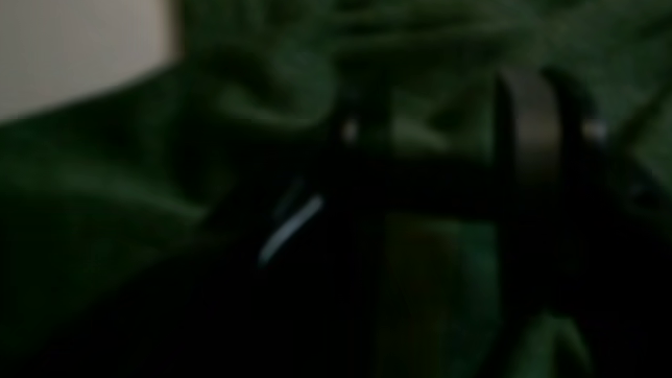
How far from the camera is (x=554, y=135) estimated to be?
8.8cm

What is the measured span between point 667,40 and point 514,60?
0.141ft

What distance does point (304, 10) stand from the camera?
0.16m

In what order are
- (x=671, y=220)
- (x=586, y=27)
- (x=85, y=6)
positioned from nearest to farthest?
(x=671, y=220) → (x=586, y=27) → (x=85, y=6)

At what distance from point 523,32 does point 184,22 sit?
0.10m

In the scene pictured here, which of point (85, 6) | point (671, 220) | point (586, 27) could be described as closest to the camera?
point (671, 220)

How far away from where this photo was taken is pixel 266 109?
0.504 ft

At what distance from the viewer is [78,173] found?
0.523 ft

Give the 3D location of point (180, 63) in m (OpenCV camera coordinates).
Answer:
(-0.041, -0.035, 0.167)

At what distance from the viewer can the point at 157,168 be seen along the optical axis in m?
0.16

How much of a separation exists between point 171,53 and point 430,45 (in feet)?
0.24

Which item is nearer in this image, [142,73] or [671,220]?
[671,220]

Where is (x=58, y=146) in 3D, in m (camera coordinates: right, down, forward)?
(-0.069, -0.011, 0.165)

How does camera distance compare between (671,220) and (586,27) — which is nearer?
(671,220)

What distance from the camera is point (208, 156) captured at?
155 mm

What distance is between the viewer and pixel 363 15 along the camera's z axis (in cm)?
15.7

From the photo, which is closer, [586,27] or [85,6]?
[586,27]

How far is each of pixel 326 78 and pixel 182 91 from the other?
0.126 feet

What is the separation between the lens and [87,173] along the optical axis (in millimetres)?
159

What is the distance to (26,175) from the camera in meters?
0.16

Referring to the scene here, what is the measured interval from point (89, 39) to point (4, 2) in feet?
0.10

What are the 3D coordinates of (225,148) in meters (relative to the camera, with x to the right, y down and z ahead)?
(-0.027, -0.010, 0.154)
